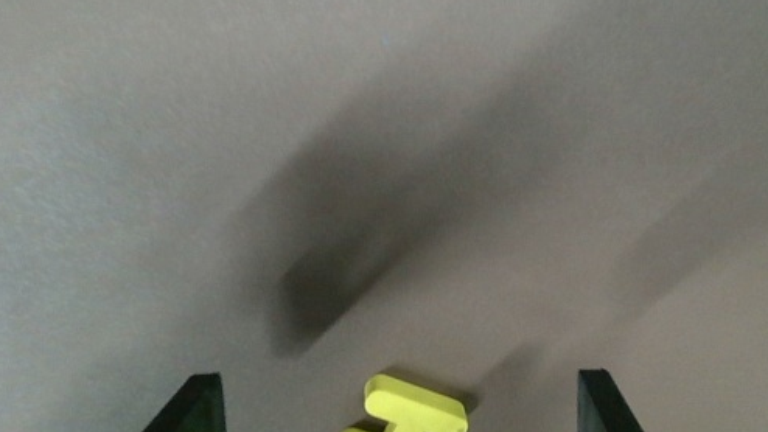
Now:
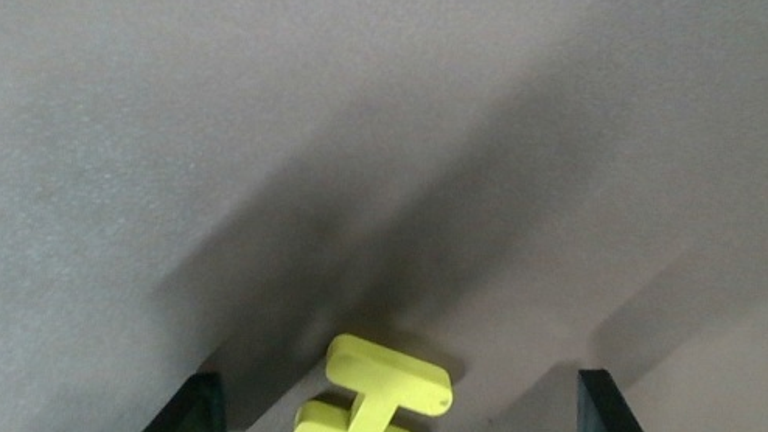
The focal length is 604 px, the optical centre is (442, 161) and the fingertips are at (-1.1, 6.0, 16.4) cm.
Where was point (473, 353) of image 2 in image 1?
[484, 388]
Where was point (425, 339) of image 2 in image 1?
[445, 377]
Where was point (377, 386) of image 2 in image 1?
[406, 417]
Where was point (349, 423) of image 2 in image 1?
out of view
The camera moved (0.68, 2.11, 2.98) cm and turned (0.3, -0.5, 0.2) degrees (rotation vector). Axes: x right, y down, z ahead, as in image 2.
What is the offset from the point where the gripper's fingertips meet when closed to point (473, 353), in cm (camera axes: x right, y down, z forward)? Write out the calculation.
In image 1: (484, 388)
Lens distortion: small
Corrected for the turn = (484, 388) rotated by (-0.3, 0.5, -0.2) degrees = (490, 392)
Disparity in y = 392 - 353 = 39 px
Pixels from centre = 392 - 161 = 231 px
Depth = (focal length × move down - pixels from centre × move ahead) / disparity = (604 × 2.11 - 231 × 2.98) / 39 = (1274.44 - 688.38) / 39 = 586.06 / 39 = 15.0 cm
Right of the camera = (x - centre x) × depth / focal length = (473 - 442) × 15.0 / 604 = 0.8 cm
Down from the camera = (y - centre y) × depth / focal length = (353 - 161) × 15.0 / 604 = 4.8 cm
From the fingertips = (right, down, depth) - fingertips = (0.8, 4.8, 15.0) - (-1.1, 6.0, 16.4) = (1.9, -1.2, -1.4) cm
Between the fingers? maybe
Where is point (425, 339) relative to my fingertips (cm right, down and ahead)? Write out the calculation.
In image 1: (445, 377)
Lens distortion: small
Corrected for the turn = (445, 377) rotated by (-0.3, 0.5, -0.2) degrees = (451, 381)
Disparity in y = 381 - 339 = 42 px
Pixels from centre = 381 - 161 = 220 px
Depth = (focal length × move down - pixels from centre × move ahead) / disparity = (604 × 2.11 - 220 × 2.98) / 42 = (1274.44 - 655.6) / 42 = 618.84 / 42 = 14.7 cm
Right of the camera = (x - centre x) × depth / focal length = (425 - 442) × 14.7 / 604 = -0.4 cm
Down from the camera = (y - centre y) × depth / focal length = (339 - 161) × 14.7 / 604 = 4.3 cm
From the fingertips = (right, down, depth) - fingertips = (-0.4, 4.3, 14.7) - (-1.1, 6.0, 16.4) = (0.7, -1.7, -1.7) cm
Between the fingers? no
